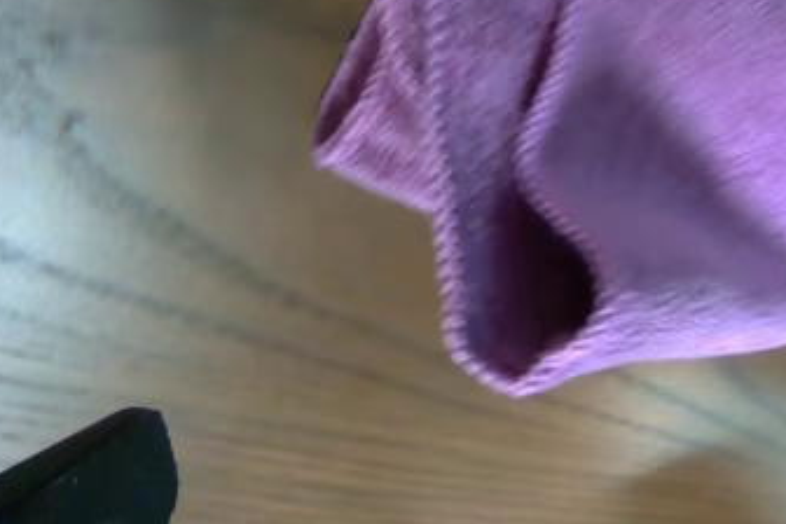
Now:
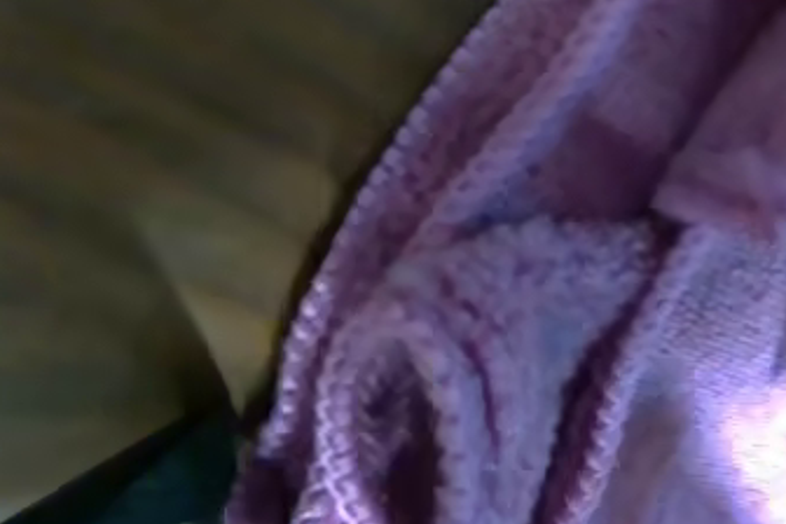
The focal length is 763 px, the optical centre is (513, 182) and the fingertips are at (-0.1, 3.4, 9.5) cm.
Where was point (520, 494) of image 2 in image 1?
[503, 48]
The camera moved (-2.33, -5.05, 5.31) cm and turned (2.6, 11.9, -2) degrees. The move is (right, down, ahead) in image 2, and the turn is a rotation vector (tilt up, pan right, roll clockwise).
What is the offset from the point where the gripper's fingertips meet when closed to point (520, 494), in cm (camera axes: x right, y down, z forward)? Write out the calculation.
Match in image 1: (503, 48)
Lens distortion: small
Corrected for the turn = (503, 48) rotated by (-2.6, -11.9, 2) degrees = (347, 78)
Disparity in y = 78 - 494 = -416 px
Pixels from centre = 78 - 182 = -104 px
Depth = (focal length * move down - pixels from centre * move ahead) / disparity = (763 * (-5.05) - (-104) * 5.31) / (-416) = (-3853.15 - (-552.24)) / (-416) = -3300.91 / (-416) = 7.9 cm
Right of the camera = (x - centre x) * depth / focal length = (520 - 513) * 7.9 / 763 = 0.1 cm
Down from the camera = (y - centre y) * depth / focal length = (494 - 182) * 7.9 / 763 = 3.2 cm
Offset = (right, down, depth) - fingertips = (0.1, 3.2, 7.9) - (-0.1, 3.4, 9.5) = (0.2, -0.2, -1.6) cm
Would closing now pinch that exact spot? yes
